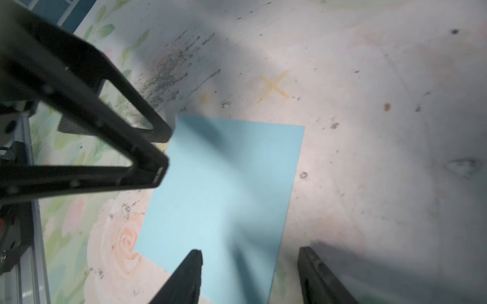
[INFO] the light blue square paper sheet at column 217, row 210 left/right of gripper: Left.
[INFO] the light blue square paper sheet at column 217, row 210 depth along approach from the gripper tips: 1.3 in.
